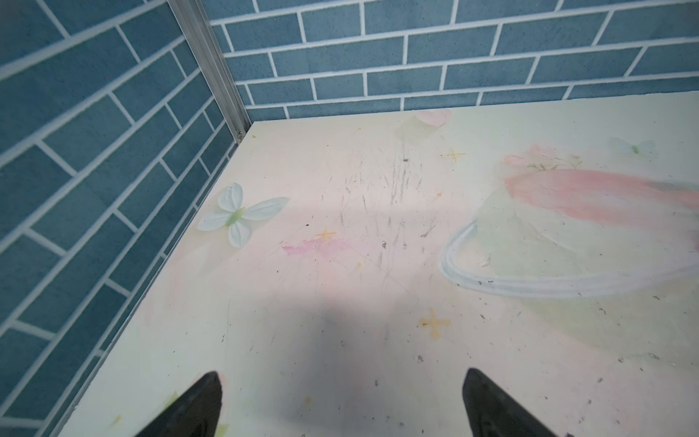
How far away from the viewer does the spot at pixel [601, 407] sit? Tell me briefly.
Estimated at 158 mm.

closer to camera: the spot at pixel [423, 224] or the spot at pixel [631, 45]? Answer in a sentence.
The spot at pixel [423, 224] is closer.

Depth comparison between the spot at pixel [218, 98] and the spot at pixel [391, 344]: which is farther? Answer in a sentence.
That's the spot at pixel [218, 98].

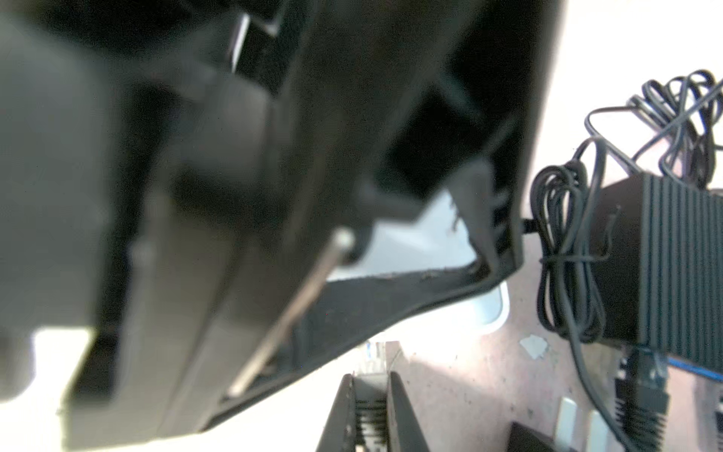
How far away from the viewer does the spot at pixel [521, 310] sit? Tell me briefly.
Estimated at 112 mm.

